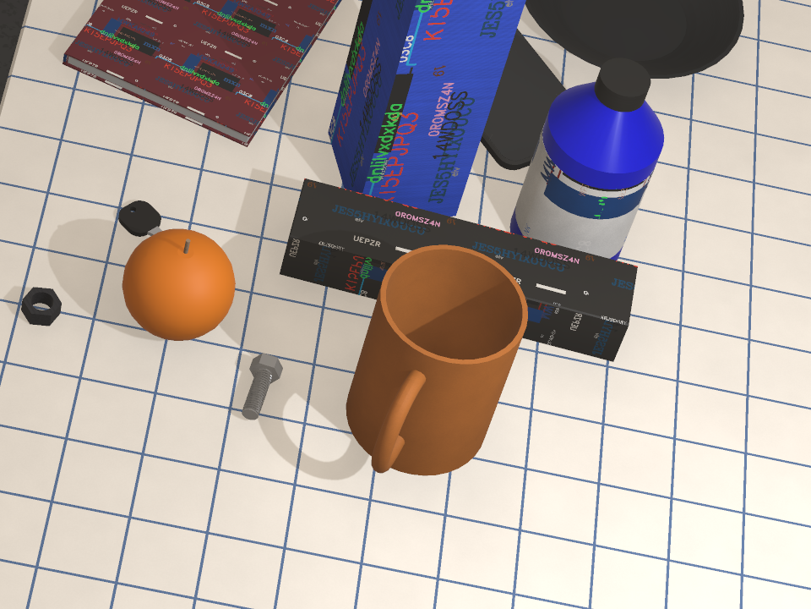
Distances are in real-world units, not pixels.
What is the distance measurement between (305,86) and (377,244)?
160 mm

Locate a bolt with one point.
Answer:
[263,376]

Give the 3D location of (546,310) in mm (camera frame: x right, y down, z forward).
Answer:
(82, 4, 1584)

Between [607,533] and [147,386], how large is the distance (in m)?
0.271

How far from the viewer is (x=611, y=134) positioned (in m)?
1.561

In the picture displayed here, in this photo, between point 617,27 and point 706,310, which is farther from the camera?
point 617,27

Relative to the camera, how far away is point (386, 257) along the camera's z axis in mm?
1577

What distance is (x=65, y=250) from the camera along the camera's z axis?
5.187 ft

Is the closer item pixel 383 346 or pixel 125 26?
pixel 383 346

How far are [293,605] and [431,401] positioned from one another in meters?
0.132

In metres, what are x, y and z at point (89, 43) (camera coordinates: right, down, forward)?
(-0.193, -0.160, 1.671)

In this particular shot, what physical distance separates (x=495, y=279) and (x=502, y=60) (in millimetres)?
132

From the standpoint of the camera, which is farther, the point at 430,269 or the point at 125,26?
the point at 125,26

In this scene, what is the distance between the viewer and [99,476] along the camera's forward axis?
148.9cm

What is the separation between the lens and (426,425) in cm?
149.4

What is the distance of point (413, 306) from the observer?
1.535 metres

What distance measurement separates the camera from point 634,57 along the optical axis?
1.766 m

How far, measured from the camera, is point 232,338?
156.5cm

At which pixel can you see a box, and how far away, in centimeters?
(385, 230), 159.0 centimeters
